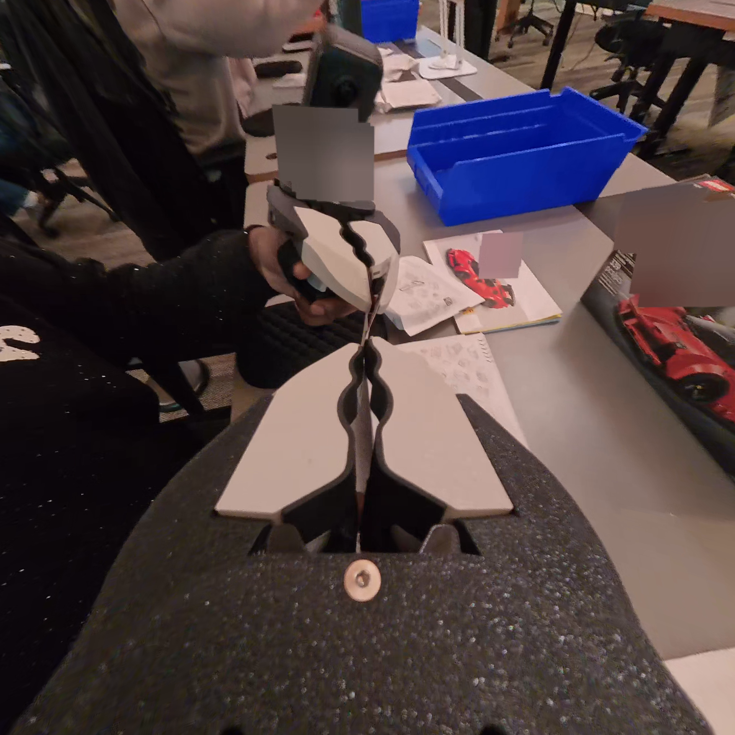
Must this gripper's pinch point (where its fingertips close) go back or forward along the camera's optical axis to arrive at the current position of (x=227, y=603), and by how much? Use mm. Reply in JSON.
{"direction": "back", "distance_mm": 97}

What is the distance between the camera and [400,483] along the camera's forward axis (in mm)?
69

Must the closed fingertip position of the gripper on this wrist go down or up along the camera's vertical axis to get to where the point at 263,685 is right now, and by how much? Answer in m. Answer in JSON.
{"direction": "down", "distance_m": 0.051}

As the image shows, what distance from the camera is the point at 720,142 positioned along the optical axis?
6.527 feet

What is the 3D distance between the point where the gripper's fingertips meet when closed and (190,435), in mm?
386

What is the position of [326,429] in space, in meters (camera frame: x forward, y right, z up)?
(0.083, -0.011, -0.017)

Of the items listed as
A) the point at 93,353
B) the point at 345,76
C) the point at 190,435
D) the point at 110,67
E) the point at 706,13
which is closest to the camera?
the point at 345,76

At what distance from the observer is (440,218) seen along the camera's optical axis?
0.52m

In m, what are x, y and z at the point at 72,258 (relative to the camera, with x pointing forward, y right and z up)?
(1.821, -1.744, 0.641)

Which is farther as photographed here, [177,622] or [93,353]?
[93,353]

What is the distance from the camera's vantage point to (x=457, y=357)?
1.103ft

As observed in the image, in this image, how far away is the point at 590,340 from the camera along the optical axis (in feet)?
1.19

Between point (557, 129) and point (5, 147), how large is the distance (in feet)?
8.62

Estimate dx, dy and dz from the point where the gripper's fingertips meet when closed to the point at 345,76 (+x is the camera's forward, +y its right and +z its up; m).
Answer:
(0.047, -0.013, 0.170)

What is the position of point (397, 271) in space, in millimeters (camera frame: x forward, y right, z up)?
(188, 18, 59)

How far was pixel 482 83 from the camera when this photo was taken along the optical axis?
872 mm

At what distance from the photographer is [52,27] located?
642mm

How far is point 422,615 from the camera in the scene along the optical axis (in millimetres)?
46

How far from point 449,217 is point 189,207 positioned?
863 millimetres

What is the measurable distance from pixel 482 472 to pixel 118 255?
2.39m

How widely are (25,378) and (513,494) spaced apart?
0.35 m

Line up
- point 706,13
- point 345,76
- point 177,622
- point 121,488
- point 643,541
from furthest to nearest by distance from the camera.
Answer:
point 706,13
point 121,488
point 643,541
point 345,76
point 177,622

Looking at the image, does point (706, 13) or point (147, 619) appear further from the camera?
point (706, 13)

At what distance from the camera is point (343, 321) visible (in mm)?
389

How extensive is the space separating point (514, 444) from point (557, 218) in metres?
0.57

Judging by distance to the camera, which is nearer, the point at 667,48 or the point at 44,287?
the point at 44,287

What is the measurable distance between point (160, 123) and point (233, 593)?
113.9cm
